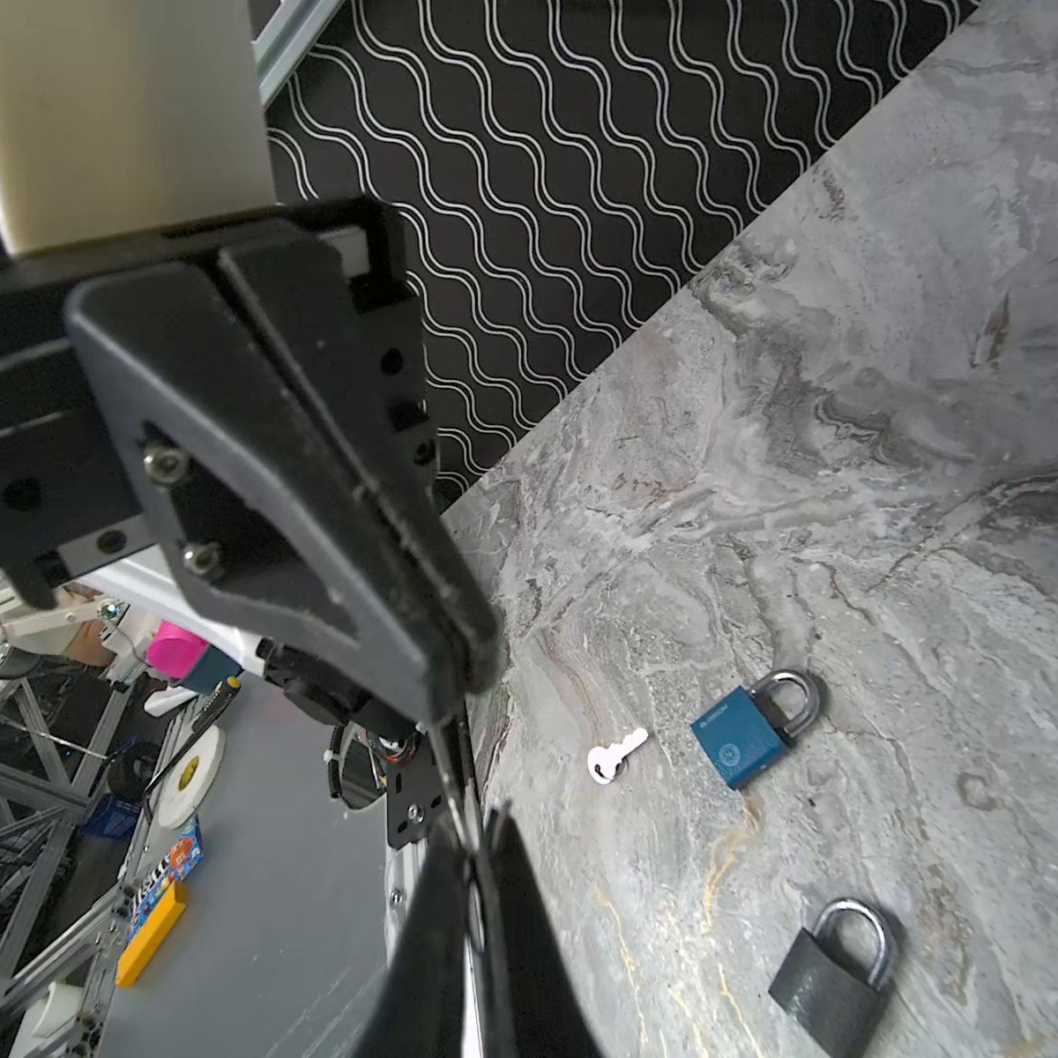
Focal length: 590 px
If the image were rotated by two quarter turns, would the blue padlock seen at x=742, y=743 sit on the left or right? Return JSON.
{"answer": "left"}
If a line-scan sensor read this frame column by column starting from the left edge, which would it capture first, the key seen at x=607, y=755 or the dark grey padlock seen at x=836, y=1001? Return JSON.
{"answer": "the key"}
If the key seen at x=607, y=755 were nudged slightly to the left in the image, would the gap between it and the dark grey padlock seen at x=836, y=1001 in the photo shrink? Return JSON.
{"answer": "no"}
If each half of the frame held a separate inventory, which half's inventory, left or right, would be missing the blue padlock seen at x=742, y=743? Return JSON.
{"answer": "left"}
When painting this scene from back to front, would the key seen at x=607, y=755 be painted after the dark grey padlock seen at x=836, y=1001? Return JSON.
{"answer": "no"}
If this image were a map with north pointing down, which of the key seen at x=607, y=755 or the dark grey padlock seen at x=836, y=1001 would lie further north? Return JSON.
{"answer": "the dark grey padlock"}
